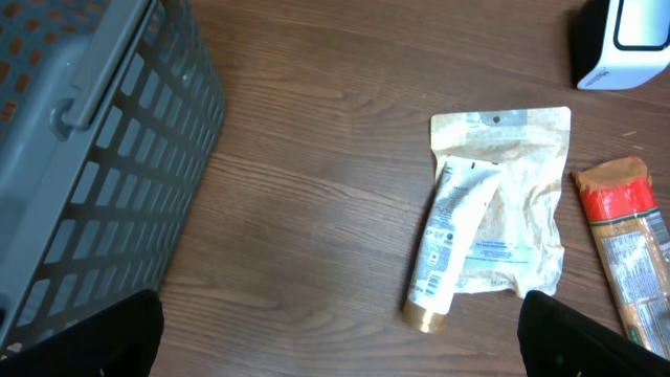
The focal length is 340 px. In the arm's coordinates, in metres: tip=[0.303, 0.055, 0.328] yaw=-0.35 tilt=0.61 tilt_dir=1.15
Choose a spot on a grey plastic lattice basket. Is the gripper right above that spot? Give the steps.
Grey plastic lattice basket: pixel (112, 94)
Spot straight below the gripper: (323, 257)
Offset right in the image ≈ -0.122 m
Offset up in the image ≈ 0.100 m
Image right, in the arm's axes = (cos(yaw), sin(yaw)) = (cos(-0.35), sin(-0.35)) = (0.939, -0.343)
Image up, in the arm's axes = (-sin(yaw), cos(yaw)) = (0.343, 0.939)
Move = offset right * image right + offset up * image up = -0.122 * (0.939, -0.343) + 0.100 * (0.343, 0.939) = (-0.080, 0.136) m
Goal = tip + move = (0.303, 0.055) + (-0.080, 0.136) = (0.223, 0.191) m
Length of the move = sqrt((-0.080)^2 + 0.136^2) = 0.158 m
Lined up (within 0.02 m)? 0.158 >= 0.02, so no
